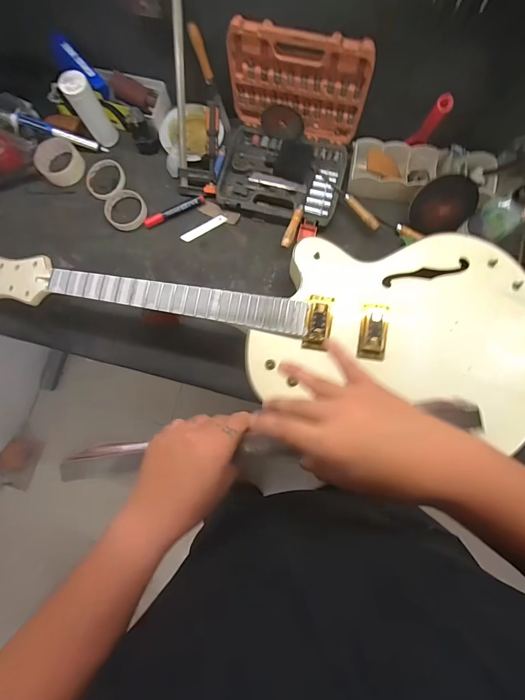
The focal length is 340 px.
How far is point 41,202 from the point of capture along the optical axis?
0.745m

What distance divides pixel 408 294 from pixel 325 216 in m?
0.239

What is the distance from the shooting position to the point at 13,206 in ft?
2.448

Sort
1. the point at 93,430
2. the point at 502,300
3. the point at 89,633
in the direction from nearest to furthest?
the point at 89,633
the point at 502,300
the point at 93,430

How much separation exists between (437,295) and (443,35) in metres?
0.461

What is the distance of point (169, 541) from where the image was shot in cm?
31.8

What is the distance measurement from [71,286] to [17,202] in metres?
0.316

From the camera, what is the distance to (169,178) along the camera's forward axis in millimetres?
752

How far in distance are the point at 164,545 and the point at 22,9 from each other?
1299mm

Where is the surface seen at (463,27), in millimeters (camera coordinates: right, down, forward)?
(341, -546, 576)

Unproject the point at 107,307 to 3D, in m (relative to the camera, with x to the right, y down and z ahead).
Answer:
(-0.315, -0.086, 0.691)

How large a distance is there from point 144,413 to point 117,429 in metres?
0.102

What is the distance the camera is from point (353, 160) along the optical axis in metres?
0.681

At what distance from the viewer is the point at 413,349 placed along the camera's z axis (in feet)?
1.862

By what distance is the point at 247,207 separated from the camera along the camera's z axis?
0.724 metres

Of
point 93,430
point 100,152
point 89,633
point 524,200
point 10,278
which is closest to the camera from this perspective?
point 89,633

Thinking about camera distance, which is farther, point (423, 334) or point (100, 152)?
point (100, 152)

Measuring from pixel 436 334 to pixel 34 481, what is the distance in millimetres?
1620

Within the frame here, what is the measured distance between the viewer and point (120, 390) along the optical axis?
3.484 feet

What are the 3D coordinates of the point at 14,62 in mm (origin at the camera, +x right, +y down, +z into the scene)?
(-653, -758, 898)

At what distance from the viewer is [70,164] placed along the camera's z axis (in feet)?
2.471

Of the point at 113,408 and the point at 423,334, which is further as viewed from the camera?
the point at 113,408

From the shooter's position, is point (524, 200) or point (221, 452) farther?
point (524, 200)
